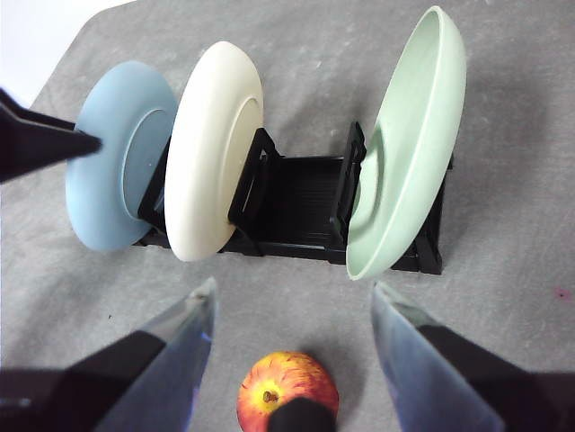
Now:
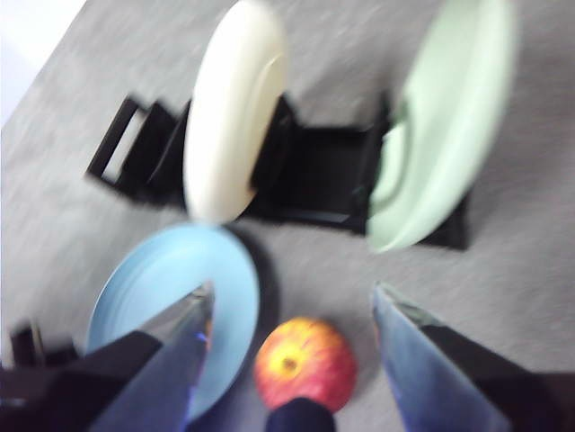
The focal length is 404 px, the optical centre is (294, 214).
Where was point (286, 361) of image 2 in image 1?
[267, 394]
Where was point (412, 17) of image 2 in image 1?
[381, 50]
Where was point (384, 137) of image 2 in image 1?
[360, 165]
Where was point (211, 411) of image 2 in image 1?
out of view
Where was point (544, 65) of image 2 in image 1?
[506, 91]
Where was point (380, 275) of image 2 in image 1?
[360, 301]
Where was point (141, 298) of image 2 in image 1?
hidden
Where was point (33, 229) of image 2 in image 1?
[21, 270]
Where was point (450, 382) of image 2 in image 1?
on the gripper
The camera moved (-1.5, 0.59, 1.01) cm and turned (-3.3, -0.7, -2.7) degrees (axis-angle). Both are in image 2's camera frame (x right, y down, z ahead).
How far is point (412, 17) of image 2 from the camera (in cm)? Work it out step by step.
Same point in image 1: (381, 50)
Lens distortion: small
Without the rotation = (381, 50) rotated by (3.3, 0.7, 2.7) degrees = (397, 26)
Disparity in x = 397 - 412 = -15 px
Pixels from centre = 397 - 294 = 103 px
Depth = (focal length * move right - pixels from centre * move ahead) / disparity = (404 * (-1.5) - 103 * 1.01) / (-15) = (-606 - 104.03) / (-15) = -710.03 / (-15) = 47.3 cm
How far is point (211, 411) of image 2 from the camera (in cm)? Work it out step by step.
Same point in image 1: out of view, so can't triangulate
Estimated depth ~ 36.0 cm
